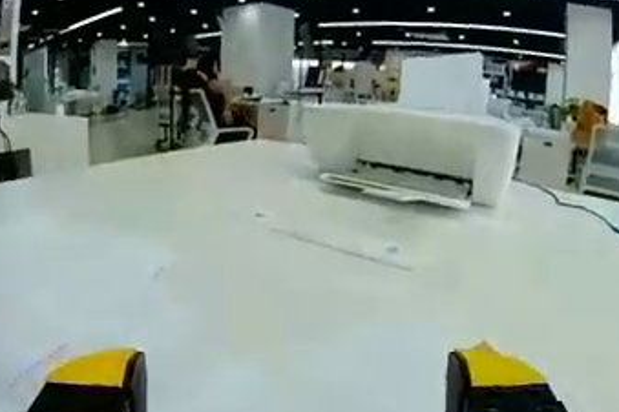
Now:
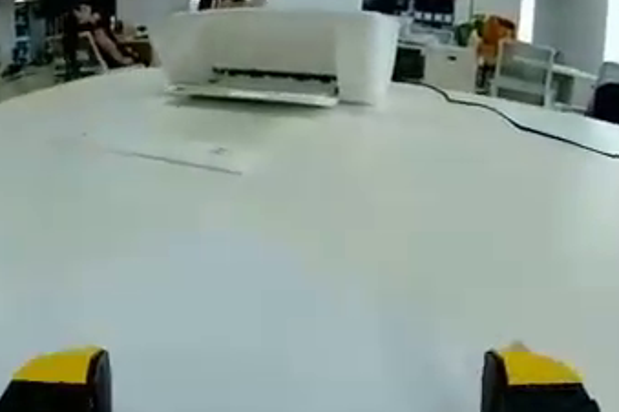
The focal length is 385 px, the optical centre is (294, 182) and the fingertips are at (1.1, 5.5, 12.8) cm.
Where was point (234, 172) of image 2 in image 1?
[404, 268]
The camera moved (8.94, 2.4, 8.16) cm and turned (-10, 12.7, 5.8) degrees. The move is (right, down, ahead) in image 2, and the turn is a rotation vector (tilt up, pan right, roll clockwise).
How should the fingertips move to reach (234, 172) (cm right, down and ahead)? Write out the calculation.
In image 1: (404, 268)
Lens distortion: too large to triangulate
Depth by eye: about 32.8 cm
Right of the camera = (x - centre x) * depth / focal length = (234 - 294) * 32.8 / 385 = -5.1 cm
Down from the camera = (y - centre y) * depth / focal length = (172 - 182) * 32.8 / 385 = -0.9 cm
From the fingertips = (right, down, depth) - fingertips = (-5.1, -0.9, 32.8) - (1.1, 5.5, 12.8) = (-6.2, -6.4, 20.0) cm
Would the fingertips close on that exact spot? no
